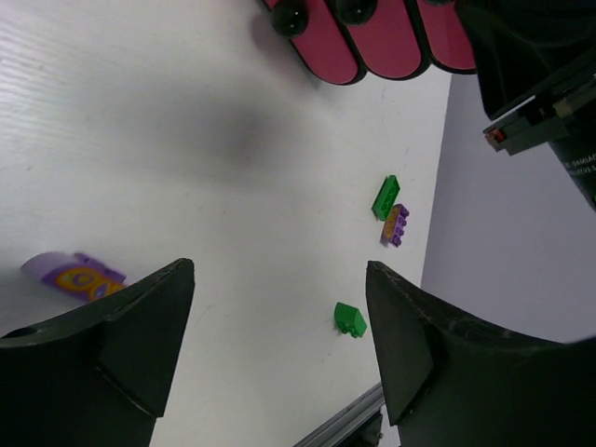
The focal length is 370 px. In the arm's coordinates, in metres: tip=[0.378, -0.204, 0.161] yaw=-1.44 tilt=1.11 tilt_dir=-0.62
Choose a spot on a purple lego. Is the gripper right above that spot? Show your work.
Purple lego: at (79, 275)
Going straight down, the gripper lands at: (102, 229)
Offset right in the picture ≈ -0.029 m
Offset up in the picture ≈ -0.018 m
Picture right, in the arm's axes = (cos(yaw), sin(yaw)) = (cos(-1.44), sin(-1.44)) = (0.130, -0.991)
Picture up, in the arm's axes = (-sin(yaw), cos(yaw)) = (0.991, 0.130)
Move = offset right × picture right + offset up × picture up = -0.029 × (0.130, -0.991) + (-0.018) × (0.991, 0.130) = (-0.022, 0.026) m
Goal = tip + move = (0.378, -0.204) + (-0.022, 0.026) = (0.356, -0.178) m
Distance to move = √((-0.022)² + 0.026²) = 0.034 m
Lined up (within 0.02 m)? 0.034 ≥ 0.02, so no
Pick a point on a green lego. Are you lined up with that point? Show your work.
Green lego: at (350, 321)
Going straight down, the gripper lands at: (102, 229)
Offset right in the picture ≈ 0.294 m
Offset up in the picture ≈ -0.160 m
Picture right, in the arm's axes = (cos(yaw), sin(yaw)) = (cos(-1.44), sin(-1.44)) = (0.130, -0.991)
Picture up, in the arm's axes = (-sin(yaw), cos(yaw)) = (0.991, 0.130)
Move = offset right × picture right + offset up × picture up = 0.294 × (0.130, -0.991) + (-0.160) × (0.991, 0.130) = (-0.120, -0.312) m
Goal = tip + move = (0.378, -0.204) + (-0.120, -0.312) = (0.258, -0.516) m
Distance to move = √((-0.120)² + (-0.312)²) = 0.334 m
Lined up (within 0.02 m)? 0.334 ≥ 0.02, so no
